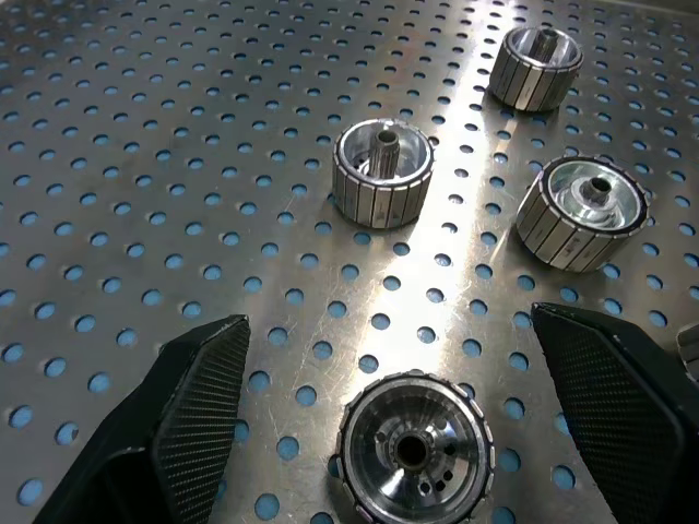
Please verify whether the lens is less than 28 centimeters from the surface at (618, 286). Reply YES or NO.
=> YES
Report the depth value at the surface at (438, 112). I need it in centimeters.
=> The depth is 21.4 centimeters.
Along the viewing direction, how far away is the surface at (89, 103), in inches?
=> It's about 8.0 inches away.
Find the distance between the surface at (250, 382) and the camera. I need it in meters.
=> Its depth is about 0.134 meters.
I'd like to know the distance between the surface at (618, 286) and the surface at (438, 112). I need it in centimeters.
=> Approximately 11.5 centimeters.
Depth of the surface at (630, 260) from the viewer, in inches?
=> I'd say 6.7 inches.
